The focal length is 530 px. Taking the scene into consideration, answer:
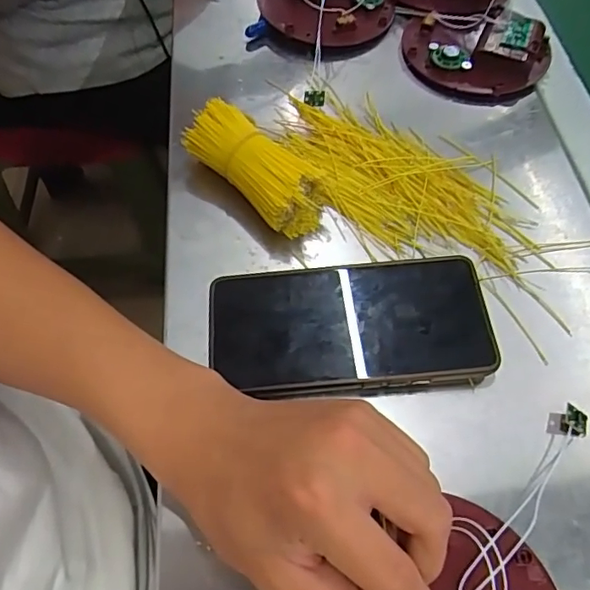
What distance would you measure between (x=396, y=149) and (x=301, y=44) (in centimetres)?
14.8

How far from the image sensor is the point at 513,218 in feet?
1.18

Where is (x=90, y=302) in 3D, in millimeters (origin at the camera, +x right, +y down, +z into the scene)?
(-114, 4, 295)

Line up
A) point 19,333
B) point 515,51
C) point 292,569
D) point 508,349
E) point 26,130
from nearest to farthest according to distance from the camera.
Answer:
1. point 292,569
2. point 19,333
3. point 508,349
4. point 515,51
5. point 26,130

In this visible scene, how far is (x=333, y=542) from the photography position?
0.19 meters

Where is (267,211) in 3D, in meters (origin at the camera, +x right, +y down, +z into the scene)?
(-0.018, -0.054, 0.341)

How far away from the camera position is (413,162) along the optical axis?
0.37 meters

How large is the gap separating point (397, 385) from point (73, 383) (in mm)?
174

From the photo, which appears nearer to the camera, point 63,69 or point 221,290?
point 221,290

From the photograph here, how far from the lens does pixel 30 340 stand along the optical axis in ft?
0.91

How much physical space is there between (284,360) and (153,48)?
0.54 m

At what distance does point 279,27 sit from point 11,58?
0.43 m

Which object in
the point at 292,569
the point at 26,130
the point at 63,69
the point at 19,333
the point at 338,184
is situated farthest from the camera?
the point at 26,130

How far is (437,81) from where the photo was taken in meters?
0.42

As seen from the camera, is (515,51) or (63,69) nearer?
(515,51)

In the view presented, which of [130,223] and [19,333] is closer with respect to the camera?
[19,333]

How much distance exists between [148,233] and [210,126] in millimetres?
834

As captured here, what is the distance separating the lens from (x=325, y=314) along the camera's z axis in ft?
1.03

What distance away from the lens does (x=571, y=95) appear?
1.438 ft

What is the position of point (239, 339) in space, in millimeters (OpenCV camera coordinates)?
(-33, 26, 312)

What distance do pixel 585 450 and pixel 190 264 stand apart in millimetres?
259

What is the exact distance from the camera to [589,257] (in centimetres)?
34.5

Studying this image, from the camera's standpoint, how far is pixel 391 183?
36.4 centimetres
